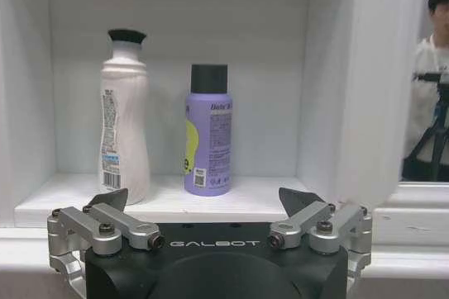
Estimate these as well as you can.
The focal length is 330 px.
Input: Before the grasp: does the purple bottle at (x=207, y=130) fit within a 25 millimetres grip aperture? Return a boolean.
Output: False
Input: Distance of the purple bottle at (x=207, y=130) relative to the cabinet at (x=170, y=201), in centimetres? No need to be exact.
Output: Around 7 centimetres
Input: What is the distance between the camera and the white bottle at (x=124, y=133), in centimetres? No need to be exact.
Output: Around 27 centimetres
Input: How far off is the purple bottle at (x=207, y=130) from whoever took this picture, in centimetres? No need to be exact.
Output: Around 29 centimetres
